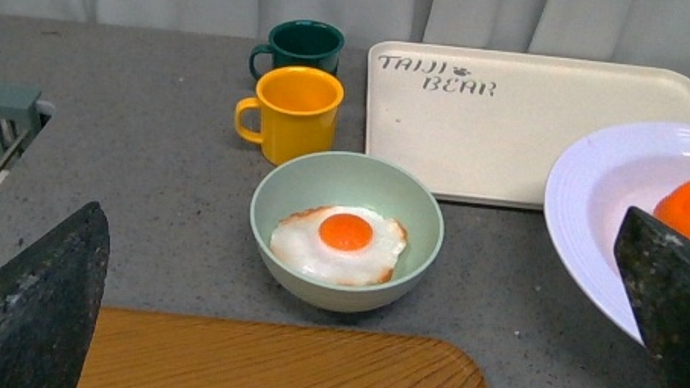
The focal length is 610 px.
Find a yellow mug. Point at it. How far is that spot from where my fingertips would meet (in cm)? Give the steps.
Where the fingertips would meet: at (363, 225), depth ≈ 10.2 cm
Yellow mug: at (296, 89), depth ≈ 57.0 cm
Forward = object depth - fingertip depth = 57.0 - 10.2 = 46.8 cm
Right of the fingertips ≈ -1.4 cm
Down from the fingertips ≈ -4.2 cm
Distance = √(forward² + right² + down²) = √(46.8² + (-1.4)² + (-4.2)²) = 47.0 cm
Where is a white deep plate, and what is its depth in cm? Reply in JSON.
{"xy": [619, 167], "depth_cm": 45.9}
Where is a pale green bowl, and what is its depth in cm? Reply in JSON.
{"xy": [327, 177], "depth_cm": 48.3}
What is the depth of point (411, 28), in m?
0.743
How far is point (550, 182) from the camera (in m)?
0.431
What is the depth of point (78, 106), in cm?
62.6
